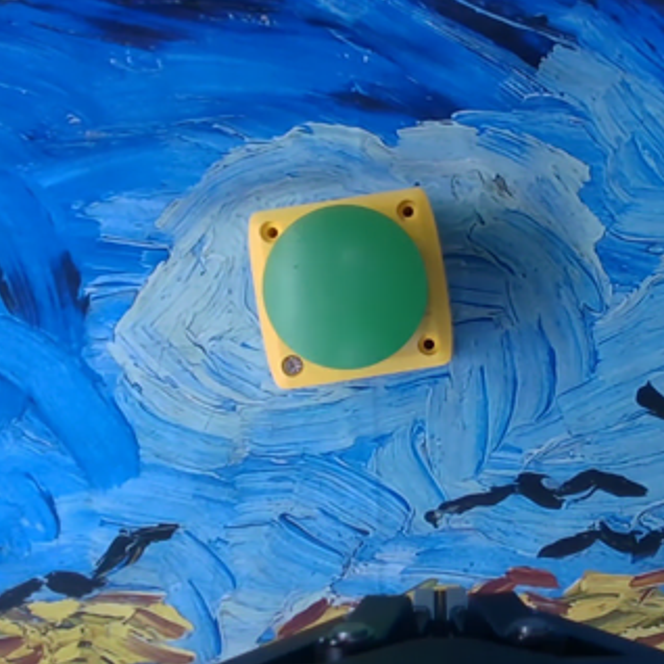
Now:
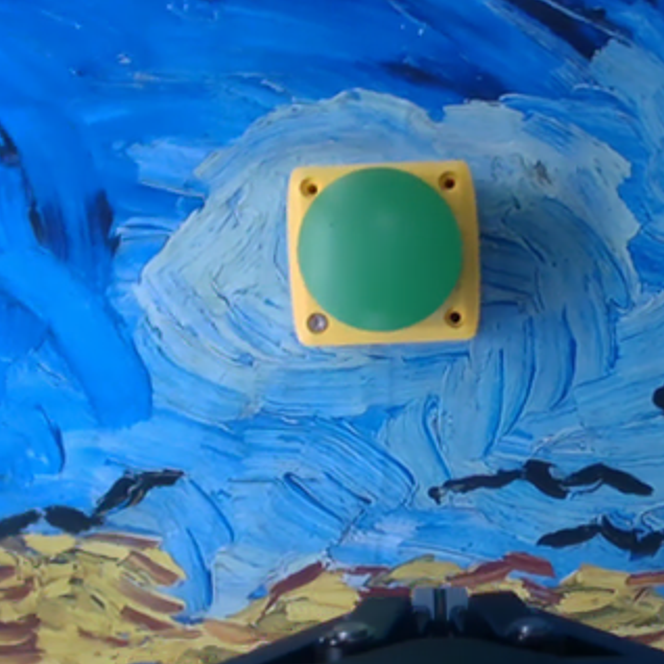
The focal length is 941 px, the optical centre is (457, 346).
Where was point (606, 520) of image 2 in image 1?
[604, 525]
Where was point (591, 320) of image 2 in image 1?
[568, 327]
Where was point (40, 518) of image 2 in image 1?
[42, 586]
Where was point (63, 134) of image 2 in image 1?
[21, 201]
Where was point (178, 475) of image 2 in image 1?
[174, 527]
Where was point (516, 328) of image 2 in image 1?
[494, 343]
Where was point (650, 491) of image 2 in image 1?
[644, 491]
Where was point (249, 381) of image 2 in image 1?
[234, 426]
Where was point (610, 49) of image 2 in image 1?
[556, 54]
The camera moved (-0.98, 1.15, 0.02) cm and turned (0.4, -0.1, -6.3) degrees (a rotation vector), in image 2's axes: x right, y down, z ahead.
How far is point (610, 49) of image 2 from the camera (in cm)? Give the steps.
Same point in image 1: (556, 54)
Lens distortion: small
With the camera's turn undone = (556, 54) rotated by (-0.4, 0.1, 6.3) degrees = (588, 74)
Disparity in y = 74 − 49 = 25 px
Pixels from centre = 74 − 346 = -272 px
Depth = (focal length × move down − pixels from centre × move ahead) ÷ disparity = (941 × 1.15 − (-272) × 0.02) ÷ 25 = (1082.15 − (-5.44)) ÷ 25 = 1087.59 ÷ 25 = 43.5 cm
